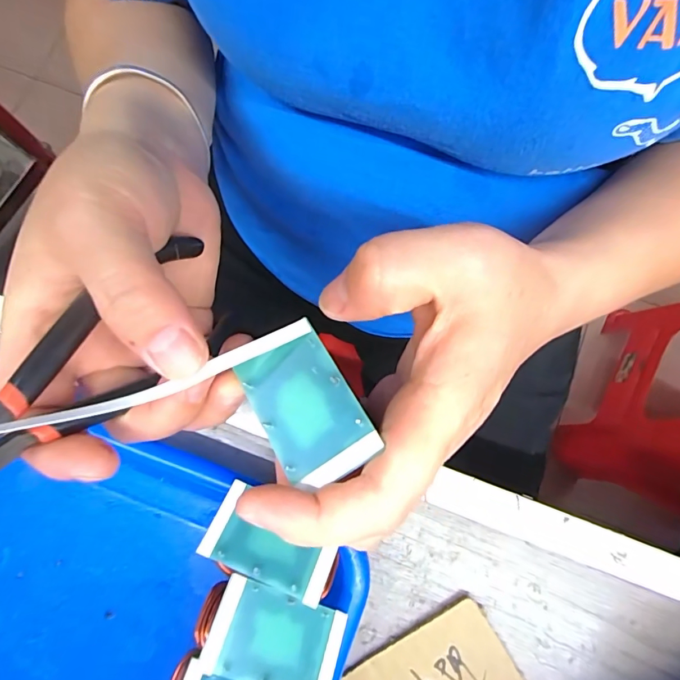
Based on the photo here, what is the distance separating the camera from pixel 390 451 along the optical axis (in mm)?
118

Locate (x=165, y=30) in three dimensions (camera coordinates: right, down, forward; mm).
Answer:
(-101, -179, 247)

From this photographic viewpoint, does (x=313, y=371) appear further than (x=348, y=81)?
No

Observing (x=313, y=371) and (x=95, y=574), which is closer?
(x=313, y=371)

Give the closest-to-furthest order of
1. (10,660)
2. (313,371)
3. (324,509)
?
(324,509) → (313,371) → (10,660)

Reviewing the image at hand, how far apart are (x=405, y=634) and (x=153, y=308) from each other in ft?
0.63

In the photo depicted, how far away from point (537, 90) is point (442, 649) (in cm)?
24.1

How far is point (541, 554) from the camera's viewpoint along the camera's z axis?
0.710 ft

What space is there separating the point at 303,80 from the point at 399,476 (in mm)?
167

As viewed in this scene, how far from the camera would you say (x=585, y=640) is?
20.9 cm

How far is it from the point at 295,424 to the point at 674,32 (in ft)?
0.53

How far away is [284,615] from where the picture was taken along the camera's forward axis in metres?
0.16

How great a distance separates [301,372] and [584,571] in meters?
0.19

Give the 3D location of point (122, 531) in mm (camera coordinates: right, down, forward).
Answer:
(-109, 96, 214)

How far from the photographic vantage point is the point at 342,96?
7.26 inches

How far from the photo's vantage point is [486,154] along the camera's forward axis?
0.18 meters

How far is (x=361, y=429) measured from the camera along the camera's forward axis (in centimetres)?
12.6

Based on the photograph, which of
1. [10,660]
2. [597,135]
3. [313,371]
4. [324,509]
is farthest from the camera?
[10,660]

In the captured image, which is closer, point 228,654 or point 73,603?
point 228,654

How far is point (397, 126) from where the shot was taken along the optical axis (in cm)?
19.1

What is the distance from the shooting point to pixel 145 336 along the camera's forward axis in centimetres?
12.0

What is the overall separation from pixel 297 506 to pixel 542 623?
0.577 feet

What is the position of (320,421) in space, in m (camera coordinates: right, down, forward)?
(-0.006, 0.025, 0.130)
